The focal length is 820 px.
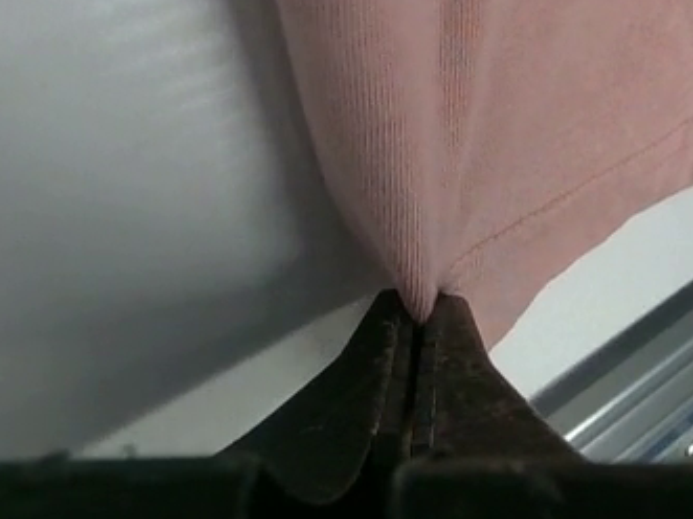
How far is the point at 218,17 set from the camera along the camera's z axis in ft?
0.347

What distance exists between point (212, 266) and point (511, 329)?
0.091m

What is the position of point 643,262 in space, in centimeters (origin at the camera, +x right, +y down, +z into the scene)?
(8.2, 0.1, 21.9)

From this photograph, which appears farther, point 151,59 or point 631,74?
point 631,74

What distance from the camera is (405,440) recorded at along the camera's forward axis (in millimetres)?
84

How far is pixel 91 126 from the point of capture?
4.15 inches

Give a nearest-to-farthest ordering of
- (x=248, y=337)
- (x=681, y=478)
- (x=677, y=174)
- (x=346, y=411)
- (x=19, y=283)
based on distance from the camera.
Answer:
(x=681, y=478)
(x=346, y=411)
(x=19, y=283)
(x=248, y=337)
(x=677, y=174)

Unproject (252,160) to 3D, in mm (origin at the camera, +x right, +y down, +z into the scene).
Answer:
(-14, -15, 122)

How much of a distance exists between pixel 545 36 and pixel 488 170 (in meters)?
0.027

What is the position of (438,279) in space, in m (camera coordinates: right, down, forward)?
(0.018, 0.004, 0.155)

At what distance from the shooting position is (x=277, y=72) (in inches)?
4.54

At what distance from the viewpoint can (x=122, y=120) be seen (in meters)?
0.107

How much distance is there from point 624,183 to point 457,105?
0.069 metres

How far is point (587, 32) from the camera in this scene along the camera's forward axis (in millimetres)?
147

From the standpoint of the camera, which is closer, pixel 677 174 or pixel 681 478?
pixel 681 478

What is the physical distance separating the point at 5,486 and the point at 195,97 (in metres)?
0.081

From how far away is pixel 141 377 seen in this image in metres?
0.136

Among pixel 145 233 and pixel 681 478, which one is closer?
pixel 681 478

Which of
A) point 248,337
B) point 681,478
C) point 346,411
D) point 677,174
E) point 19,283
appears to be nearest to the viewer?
point 681,478

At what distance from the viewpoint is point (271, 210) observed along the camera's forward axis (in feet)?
0.429

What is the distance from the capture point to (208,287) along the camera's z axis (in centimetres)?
13.3

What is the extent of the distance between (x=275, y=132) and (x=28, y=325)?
43 mm

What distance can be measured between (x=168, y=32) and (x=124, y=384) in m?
0.058
